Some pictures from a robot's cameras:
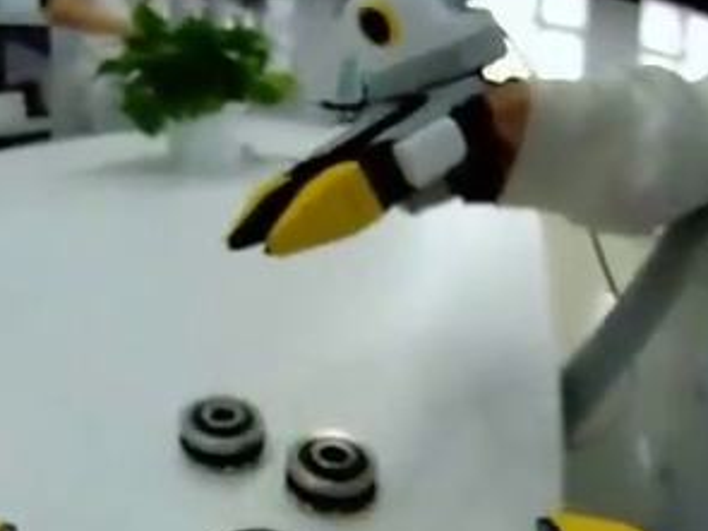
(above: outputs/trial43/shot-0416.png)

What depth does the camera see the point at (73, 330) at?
316 mm.
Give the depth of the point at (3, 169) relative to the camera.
797 mm.
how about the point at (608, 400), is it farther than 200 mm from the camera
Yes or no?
Yes.
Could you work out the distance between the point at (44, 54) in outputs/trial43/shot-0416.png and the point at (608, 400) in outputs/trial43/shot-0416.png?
3129 mm.
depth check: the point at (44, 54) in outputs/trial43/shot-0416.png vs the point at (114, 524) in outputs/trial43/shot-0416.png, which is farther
The point at (44, 54) in outputs/trial43/shot-0416.png.
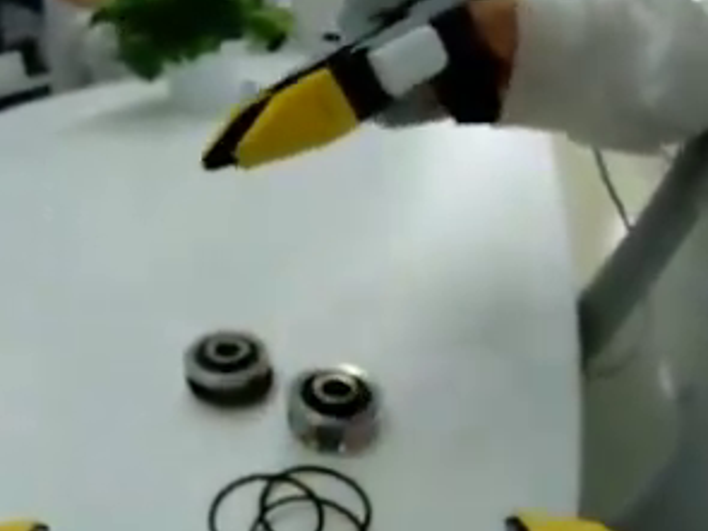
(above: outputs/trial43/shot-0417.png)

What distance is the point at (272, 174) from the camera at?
529 mm.
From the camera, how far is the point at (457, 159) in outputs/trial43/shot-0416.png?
229 mm.
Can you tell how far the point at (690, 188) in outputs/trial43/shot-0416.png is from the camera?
265 mm.
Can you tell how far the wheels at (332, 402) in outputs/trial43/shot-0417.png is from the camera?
211 mm.
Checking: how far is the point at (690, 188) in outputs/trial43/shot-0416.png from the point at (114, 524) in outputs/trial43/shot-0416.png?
356 mm.
